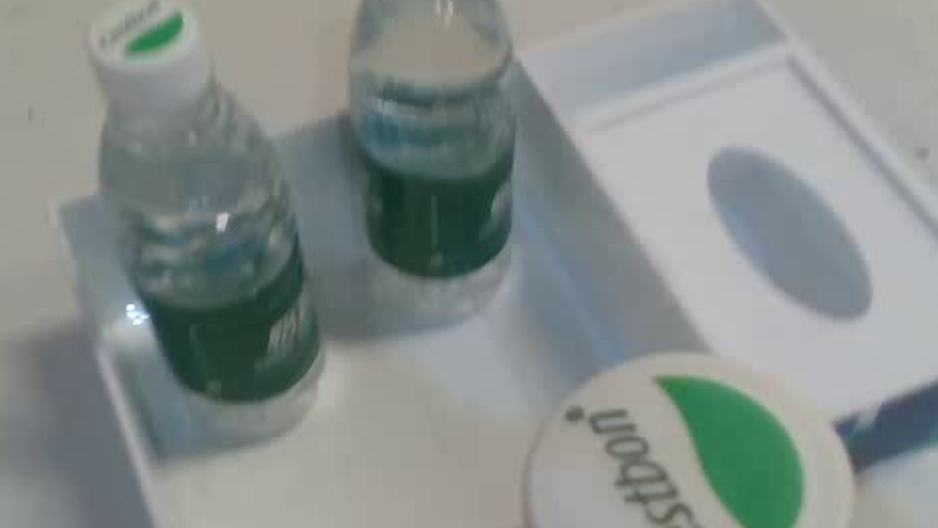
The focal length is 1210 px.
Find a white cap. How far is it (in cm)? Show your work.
Pixel: (151, 61)
Opposite edges: (95, 69), (202, 38)
Size in pixels = sqrt((202 - 95)**2 + (69 - 38)**2) = 111 px
Actual size ~ 3.1 cm
Depth = focal length * actual size / size in pixels = 1210 * 3.1 / 111 = 33.8 cm
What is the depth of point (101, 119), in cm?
59.8
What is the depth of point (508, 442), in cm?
48.1
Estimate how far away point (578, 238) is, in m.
0.498
